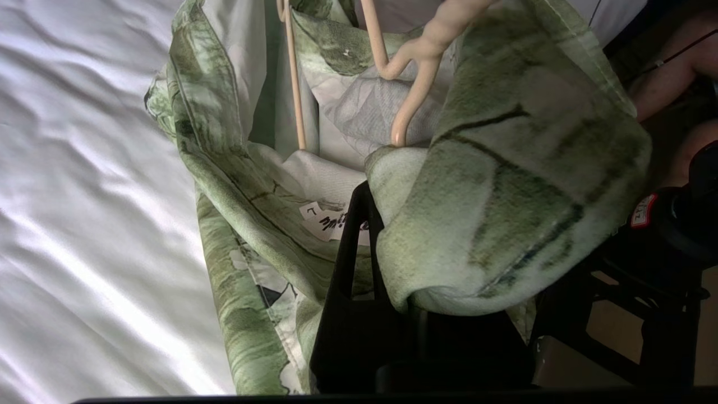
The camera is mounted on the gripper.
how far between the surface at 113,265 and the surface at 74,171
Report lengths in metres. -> 0.084 metres.
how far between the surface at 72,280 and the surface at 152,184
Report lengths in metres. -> 0.088 metres.
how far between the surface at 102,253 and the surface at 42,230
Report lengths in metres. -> 0.043 metres.
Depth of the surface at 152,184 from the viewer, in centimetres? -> 29.2 centimetres.
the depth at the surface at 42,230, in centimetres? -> 25.8 centimetres.
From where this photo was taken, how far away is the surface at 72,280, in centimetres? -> 25.1 centimetres.
